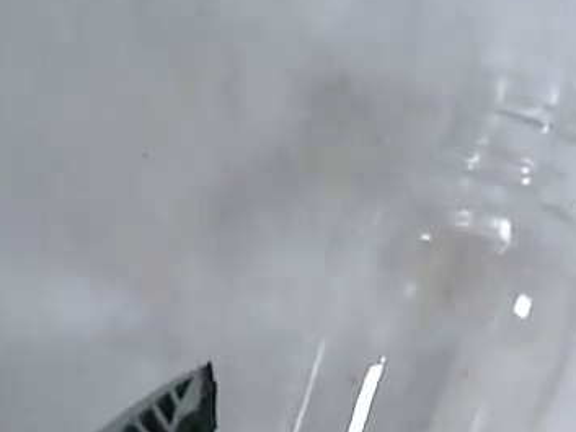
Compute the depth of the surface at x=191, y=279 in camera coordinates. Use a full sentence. The z-distance from the camera to the surface at x=191, y=279 is 13.8 centimeters.
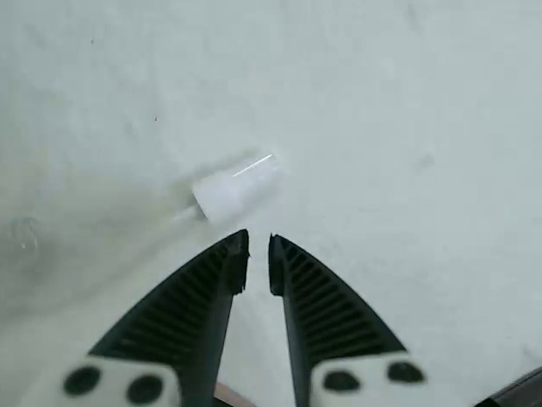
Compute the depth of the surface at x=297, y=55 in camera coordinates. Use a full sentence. The z-distance from the camera to the surface at x=297, y=55 is 20.9 centimeters.
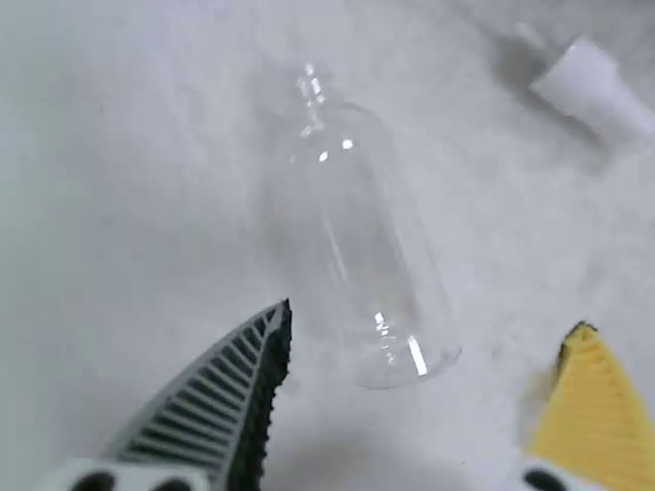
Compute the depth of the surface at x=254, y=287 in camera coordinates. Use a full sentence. The z-distance from the camera to the surface at x=254, y=287 is 19.5 centimeters.
